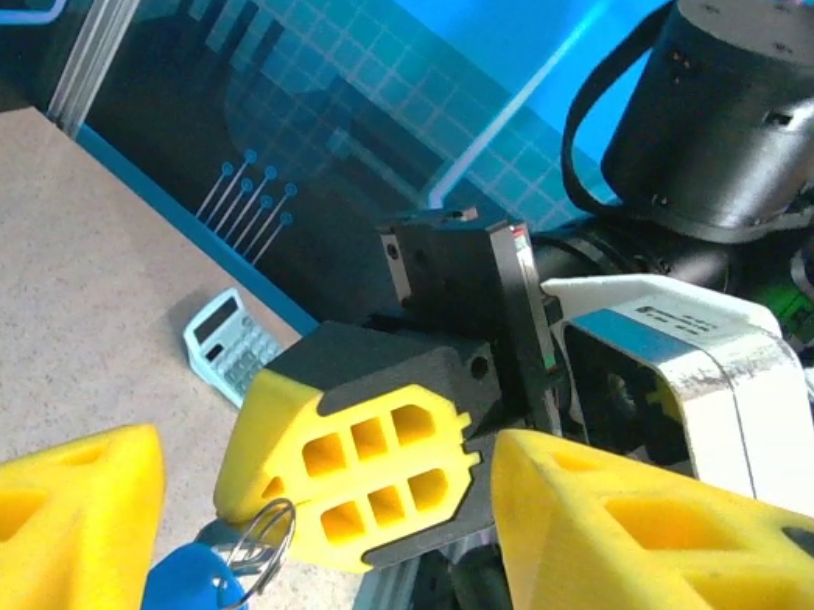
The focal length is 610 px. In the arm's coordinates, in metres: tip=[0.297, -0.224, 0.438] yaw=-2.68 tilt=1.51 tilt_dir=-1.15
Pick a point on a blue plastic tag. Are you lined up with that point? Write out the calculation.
Blue plastic tag: pixel (181, 584)
Where the gripper would land if it went straight down: (181, 606)
Error right in the image ≈ -0.001 m
Error up in the image ≈ 0.005 m
Image right, in the arm's axes = (cos(yaw), sin(yaw)) = (cos(-2.68), sin(-2.68)) = (-0.895, -0.445)
Image up, in the arm's axes = (-sin(yaw), cos(yaw)) = (0.445, -0.895)
Move = error right × image right + error up × image up = -0.001 × (-0.895, -0.445) + 0.005 × (0.445, -0.895) = (0.003, -0.004) m
Goal = tip + move = (0.297, -0.224) + (0.003, -0.004) = (0.300, -0.228) m
Length of the move = √(0.003² + (-0.004)²) = 0.005 m
Lined up (within 0.02 m)? 0.005 < 0.02, so yes
